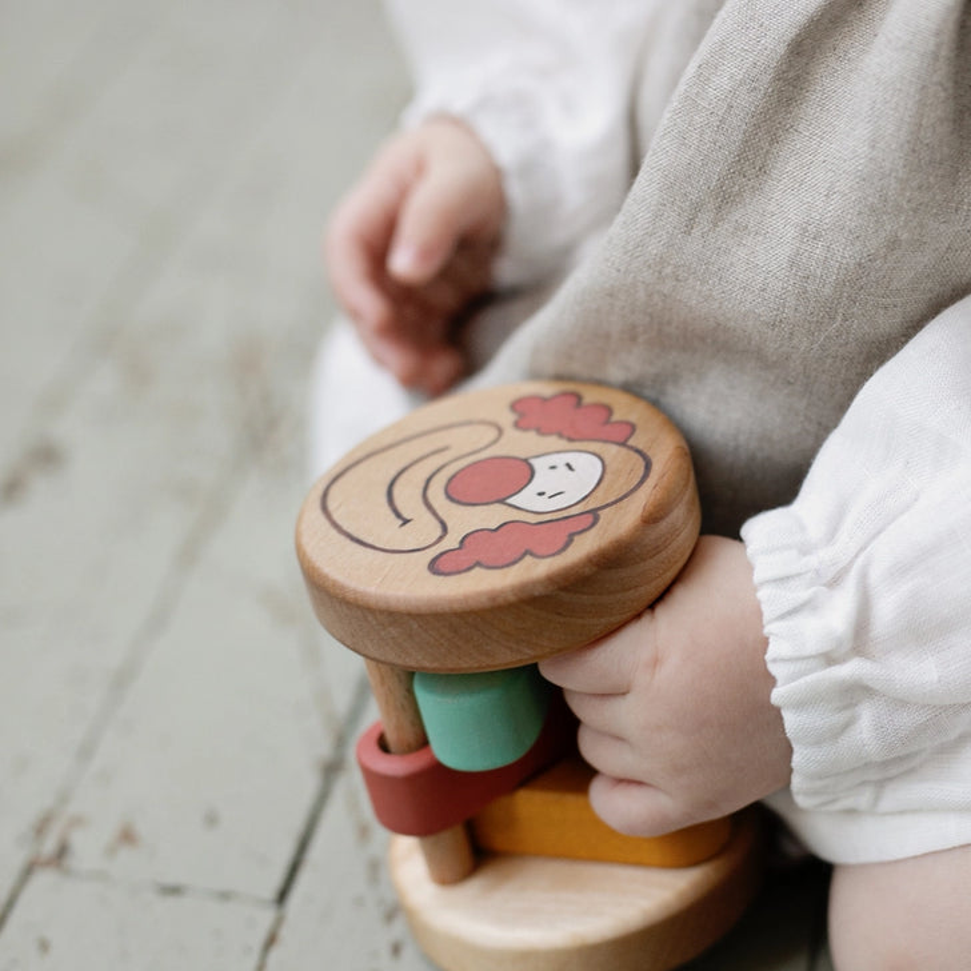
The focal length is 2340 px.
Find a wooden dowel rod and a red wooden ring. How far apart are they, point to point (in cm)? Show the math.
Wooden dowel rod: pixel (411, 739), depth ≈ 46.4 cm
Red wooden ring: pixel (448, 790), depth ≈ 46.6 cm
Offset in the image plane ≈ 1.3 cm
Depth offset = 46.6 - 46.4 = 0.2 cm
Straight-line distance = sqrt(offset in the image plane^2 + depth offset^2) = sqrt(1.3^2 + 0.2^2) = 1.3 cm
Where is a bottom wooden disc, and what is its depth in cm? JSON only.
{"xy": [576, 916], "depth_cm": 47.6}
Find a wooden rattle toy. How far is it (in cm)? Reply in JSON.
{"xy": [470, 696], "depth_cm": 44.4}
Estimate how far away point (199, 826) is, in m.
0.529
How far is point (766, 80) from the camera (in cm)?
42.9
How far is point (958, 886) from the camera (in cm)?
45.0
